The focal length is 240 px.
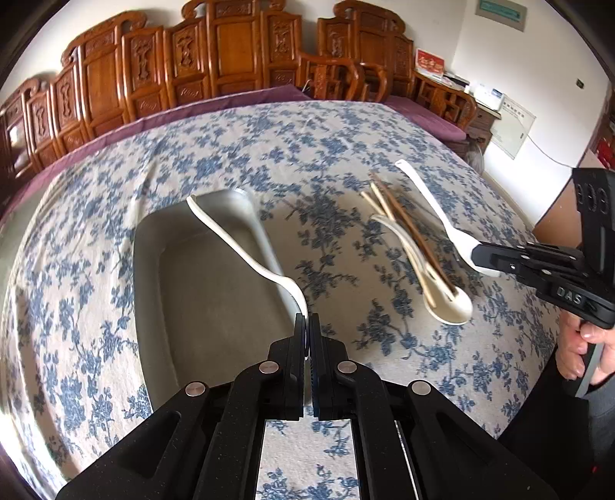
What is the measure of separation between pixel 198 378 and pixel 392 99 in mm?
1473

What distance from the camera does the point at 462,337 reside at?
0.683 feet

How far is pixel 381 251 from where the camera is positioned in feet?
0.870

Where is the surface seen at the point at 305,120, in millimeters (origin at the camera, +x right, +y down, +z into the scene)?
(-4, -320, 468)

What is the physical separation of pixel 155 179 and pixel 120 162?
161mm

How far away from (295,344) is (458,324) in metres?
0.212

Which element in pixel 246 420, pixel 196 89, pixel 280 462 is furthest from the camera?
pixel 196 89

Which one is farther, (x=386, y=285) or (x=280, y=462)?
(x=386, y=285)

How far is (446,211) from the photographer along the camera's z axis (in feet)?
1.074

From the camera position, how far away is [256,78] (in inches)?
35.86

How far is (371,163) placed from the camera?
1.247 feet

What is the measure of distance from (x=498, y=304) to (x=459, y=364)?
0.386 ft

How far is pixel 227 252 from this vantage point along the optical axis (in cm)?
24.0

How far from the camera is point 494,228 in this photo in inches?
12.82

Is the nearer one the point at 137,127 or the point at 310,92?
the point at 137,127

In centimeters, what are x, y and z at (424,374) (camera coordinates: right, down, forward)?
(11.1, 10.6, 18.6)

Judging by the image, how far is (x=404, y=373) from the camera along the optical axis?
186 millimetres

